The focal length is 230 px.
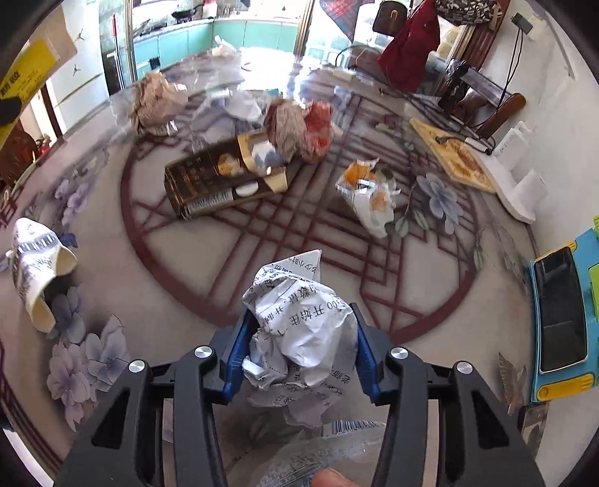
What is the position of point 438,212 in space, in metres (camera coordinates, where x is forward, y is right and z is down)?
(0.215, 0.150, -0.044)

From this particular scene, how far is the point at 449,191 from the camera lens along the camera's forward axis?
0.793ft

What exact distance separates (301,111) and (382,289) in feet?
0.48

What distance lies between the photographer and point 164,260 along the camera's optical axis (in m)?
0.14

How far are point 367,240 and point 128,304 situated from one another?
7.16 inches

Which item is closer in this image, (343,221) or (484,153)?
(343,221)

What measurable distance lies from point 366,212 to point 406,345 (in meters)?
0.10

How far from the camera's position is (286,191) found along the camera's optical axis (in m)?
0.19

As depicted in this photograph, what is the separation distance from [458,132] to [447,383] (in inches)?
22.13

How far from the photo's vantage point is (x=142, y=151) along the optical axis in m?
0.19

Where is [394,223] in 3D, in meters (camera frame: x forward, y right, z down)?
(0.192, 0.083, -0.026)

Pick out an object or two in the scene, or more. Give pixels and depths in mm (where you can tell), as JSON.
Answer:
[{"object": "dark carton", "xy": [209, 184], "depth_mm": 157}, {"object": "reddish wad", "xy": [299, 127], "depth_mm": 153}, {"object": "patterned table", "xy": [430, 307], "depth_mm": 157}, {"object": "brown paper wad", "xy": [157, 101], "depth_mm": 166}, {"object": "orange-white wrapper", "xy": [368, 195], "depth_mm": 146}, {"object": "clear bag", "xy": [337, 442]}]

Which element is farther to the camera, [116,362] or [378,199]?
[378,199]

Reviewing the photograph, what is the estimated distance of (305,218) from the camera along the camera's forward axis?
17.6 centimetres

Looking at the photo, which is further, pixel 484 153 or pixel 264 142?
pixel 484 153

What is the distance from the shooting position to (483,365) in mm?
137

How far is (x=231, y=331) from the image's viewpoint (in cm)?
9.0

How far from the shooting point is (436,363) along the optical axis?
135mm
